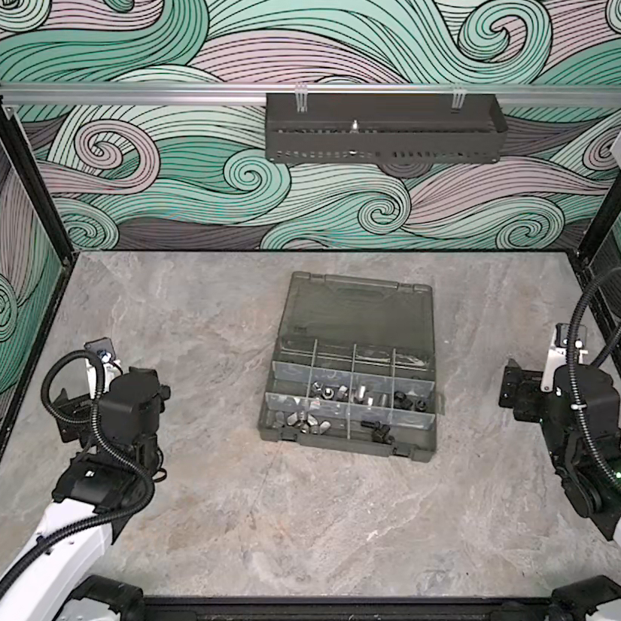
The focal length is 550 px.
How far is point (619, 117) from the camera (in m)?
1.03
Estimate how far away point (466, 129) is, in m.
0.97
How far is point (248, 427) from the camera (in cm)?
96.4
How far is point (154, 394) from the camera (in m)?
0.62
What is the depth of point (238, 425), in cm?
96.7
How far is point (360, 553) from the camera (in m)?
0.83
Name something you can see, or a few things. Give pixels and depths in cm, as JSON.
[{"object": "silver wing nut", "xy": [307, 423], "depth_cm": 95.5}, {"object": "black hex bolt", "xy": [380, 435], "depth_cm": 93.4}]
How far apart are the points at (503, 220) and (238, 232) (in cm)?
59.4
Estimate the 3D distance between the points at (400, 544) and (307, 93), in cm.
75.3
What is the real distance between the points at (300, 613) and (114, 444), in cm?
39.4
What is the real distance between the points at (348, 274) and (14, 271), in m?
0.68
